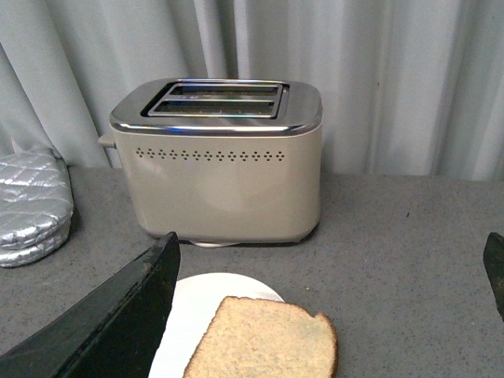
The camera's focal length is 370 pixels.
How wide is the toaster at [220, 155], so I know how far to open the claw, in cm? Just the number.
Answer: 23.6
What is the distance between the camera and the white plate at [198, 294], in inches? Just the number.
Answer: 16.8
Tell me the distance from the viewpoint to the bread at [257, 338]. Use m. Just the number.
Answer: 0.360
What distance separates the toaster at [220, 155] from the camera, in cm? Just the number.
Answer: 41.5
